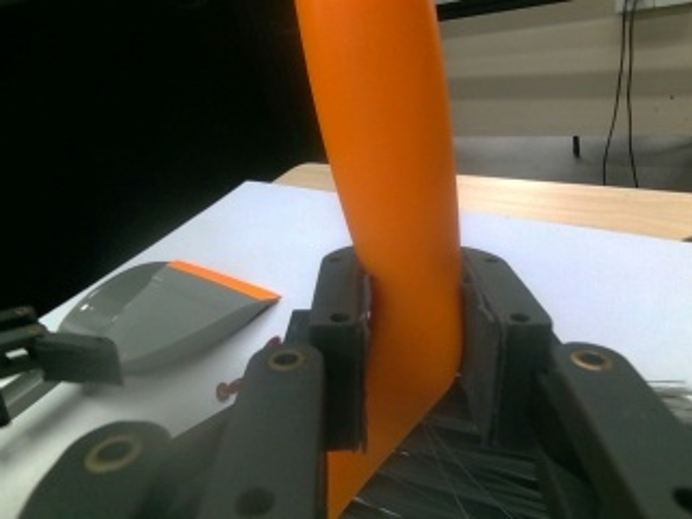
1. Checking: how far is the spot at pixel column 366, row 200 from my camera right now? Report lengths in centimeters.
8.4 centimeters.
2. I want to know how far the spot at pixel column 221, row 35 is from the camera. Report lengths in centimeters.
121.3 centimeters.
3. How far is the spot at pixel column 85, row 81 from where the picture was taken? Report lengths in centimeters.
99.1 centimeters.
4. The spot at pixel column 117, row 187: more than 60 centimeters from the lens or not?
Yes.
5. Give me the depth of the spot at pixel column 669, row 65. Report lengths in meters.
1.143 meters.
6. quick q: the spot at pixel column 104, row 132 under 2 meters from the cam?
Yes.
